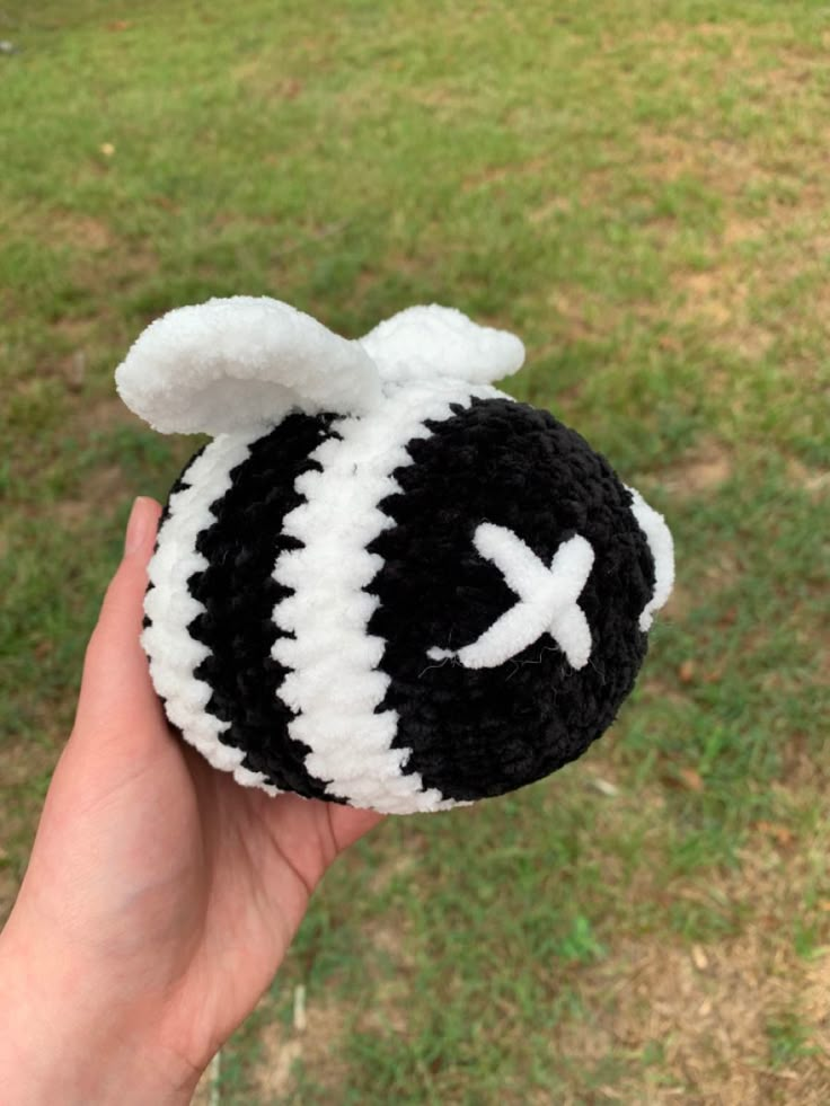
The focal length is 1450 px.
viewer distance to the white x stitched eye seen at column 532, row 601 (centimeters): 35.0
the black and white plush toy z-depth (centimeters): 35.2
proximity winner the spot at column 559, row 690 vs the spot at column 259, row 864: spot at column 559, row 690
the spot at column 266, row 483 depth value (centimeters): 36.7
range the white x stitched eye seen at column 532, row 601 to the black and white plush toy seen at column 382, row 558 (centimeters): 3.8
